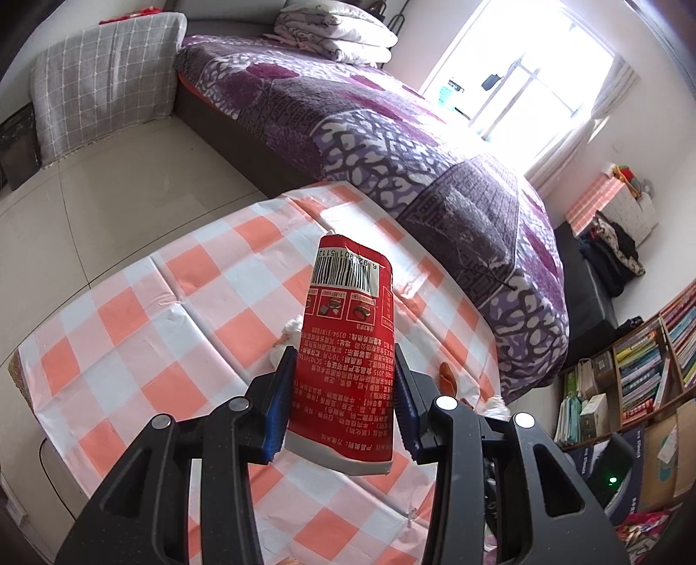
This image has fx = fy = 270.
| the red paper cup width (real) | 0.039 m |
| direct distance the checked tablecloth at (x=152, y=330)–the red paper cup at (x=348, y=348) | 0.258 m |
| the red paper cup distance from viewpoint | 0.097 m |
